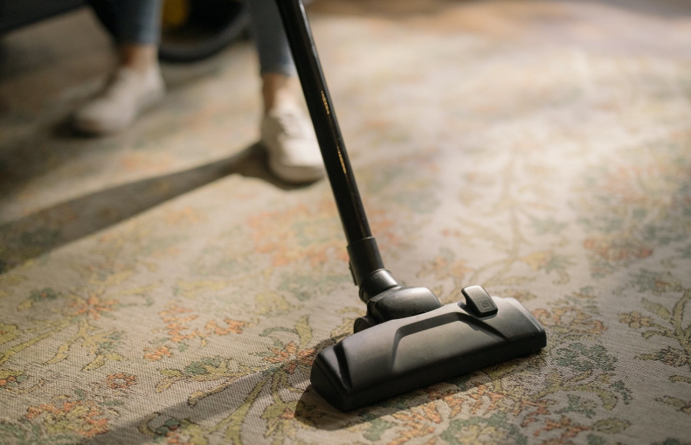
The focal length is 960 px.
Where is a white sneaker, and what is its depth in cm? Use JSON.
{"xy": [120, 101], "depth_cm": 179.0}
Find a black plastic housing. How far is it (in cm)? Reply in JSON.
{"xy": [423, 352], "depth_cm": 108.4}
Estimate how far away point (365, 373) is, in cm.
106.3
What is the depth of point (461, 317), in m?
1.116
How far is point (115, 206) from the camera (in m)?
1.513
